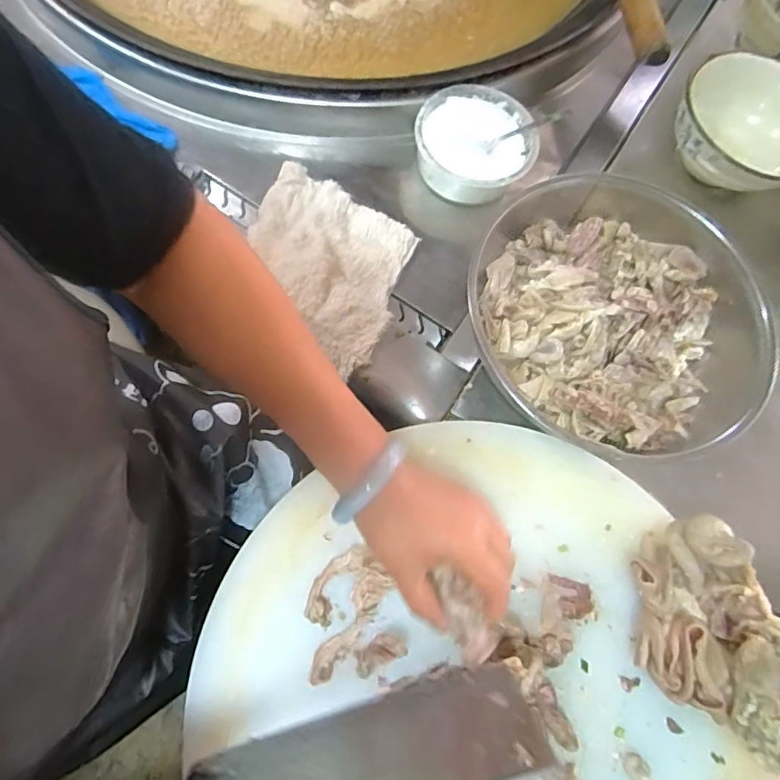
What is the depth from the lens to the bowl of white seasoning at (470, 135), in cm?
60.6
